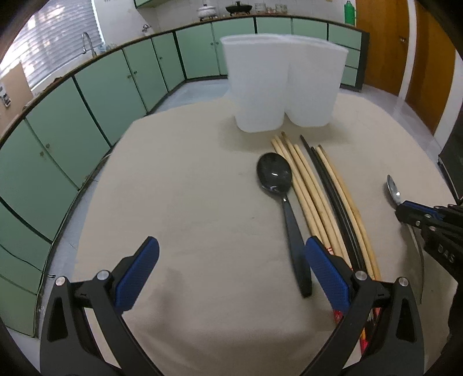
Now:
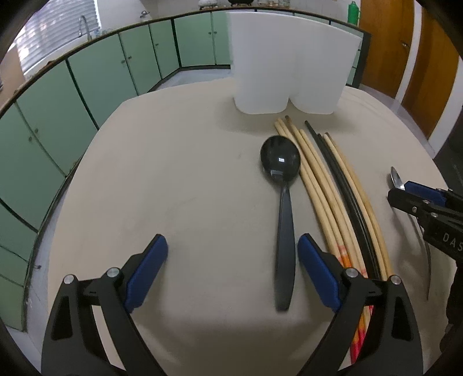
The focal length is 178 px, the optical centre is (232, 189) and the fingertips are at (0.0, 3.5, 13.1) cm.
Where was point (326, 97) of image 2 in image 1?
[319, 110]
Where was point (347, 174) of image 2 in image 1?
[336, 184]
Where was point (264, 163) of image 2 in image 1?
[260, 178]
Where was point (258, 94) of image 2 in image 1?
[255, 114]
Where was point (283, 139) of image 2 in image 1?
[276, 156]
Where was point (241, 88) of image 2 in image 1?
[240, 110]
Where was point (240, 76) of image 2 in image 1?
[238, 100]
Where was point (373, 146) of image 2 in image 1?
[366, 154]
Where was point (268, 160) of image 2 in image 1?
[263, 175]
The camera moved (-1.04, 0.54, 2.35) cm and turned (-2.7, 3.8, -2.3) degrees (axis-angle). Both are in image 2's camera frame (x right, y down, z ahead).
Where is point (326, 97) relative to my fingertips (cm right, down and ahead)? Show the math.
In image 1: (319, 110)
Lens distortion: too large to triangulate
Estimated depth ≈ 16.0 cm
Right of the camera ≈ 10.5 cm
Down from the camera ≈ -10.4 cm
Offset = (right, down, depth) − fingertips = (10.5, -10.4, 16.0) − (0.0, 3.5, 13.1) = (10.5, -13.9, 2.9) cm
Between the fingers? no
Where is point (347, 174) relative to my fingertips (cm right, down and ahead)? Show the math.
In image 1: (336, 184)
Lens distortion: too large to triangulate
Estimated depth ≈ 13.8 cm
Right of the camera ≈ 10.5 cm
Down from the camera ≈ -1.4 cm
Offset = (right, down, depth) − fingertips = (10.5, -1.4, 13.8) − (0.0, 3.5, 13.1) = (10.5, -4.9, 0.7) cm
Between the fingers? no
